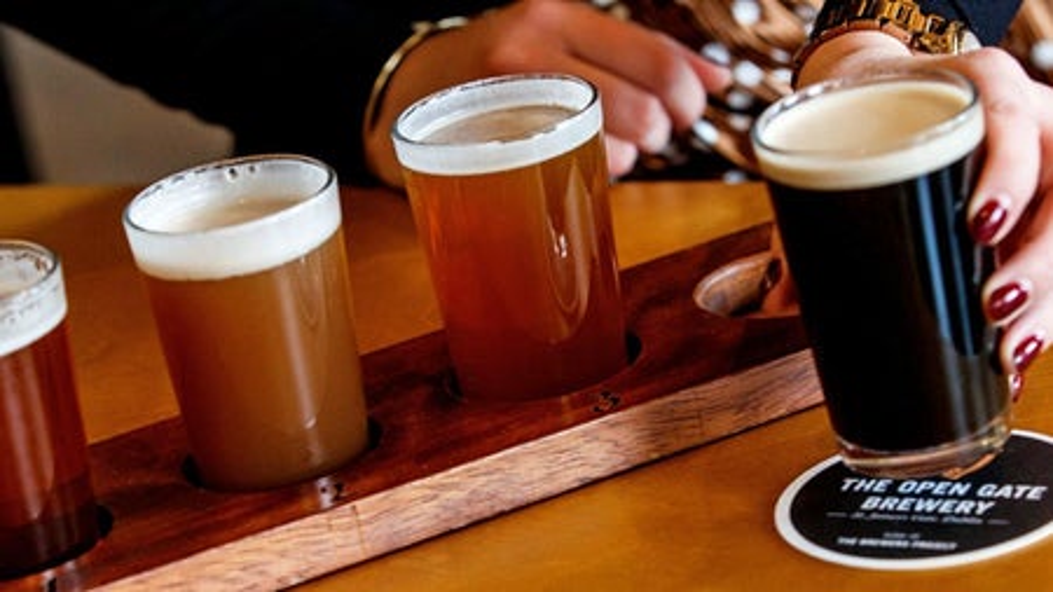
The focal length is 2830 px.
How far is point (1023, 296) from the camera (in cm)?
69.5
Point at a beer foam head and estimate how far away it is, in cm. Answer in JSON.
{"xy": [869, 132], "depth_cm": 68.8}
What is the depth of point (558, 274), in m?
0.760
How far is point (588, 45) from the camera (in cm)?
98.5
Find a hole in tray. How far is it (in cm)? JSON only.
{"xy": [368, 448], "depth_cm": 76.3}
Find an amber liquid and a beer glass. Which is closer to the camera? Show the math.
Amber liquid: at (525, 274), depth ≈ 75.8 cm
Beer glass: at (892, 267), depth ≈ 67.6 cm
Compare the depths: 67.6 < 75.8
Closer to the camera: beer glass
